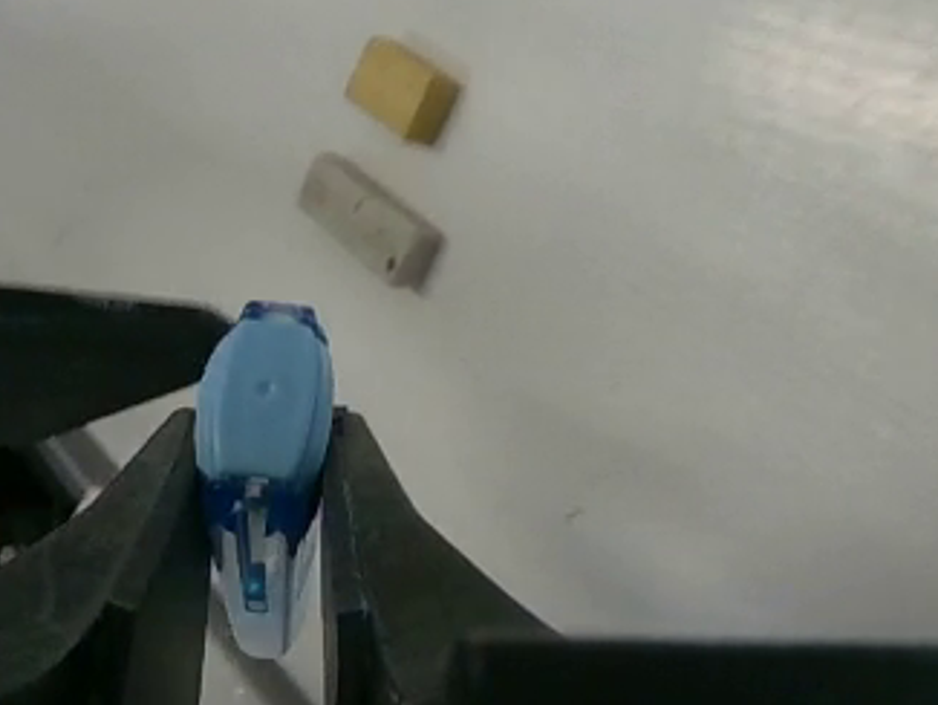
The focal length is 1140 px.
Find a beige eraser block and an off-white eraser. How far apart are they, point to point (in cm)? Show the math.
Beige eraser block: at (405, 91), depth ≈ 33.5 cm
Off-white eraser: at (385, 235), depth ≈ 33.9 cm
Gap in the image plane ≈ 4.3 cm
Depth gap = 33.9 − 33.5 = 0.4 cm
Straight-line distance = √(gap in the image plane² + depth gap²) = √(4.3² + 0.4²) = 4.3 cm
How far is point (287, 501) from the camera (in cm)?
12.5
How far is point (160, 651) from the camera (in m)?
0.089
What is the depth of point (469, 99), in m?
0.331
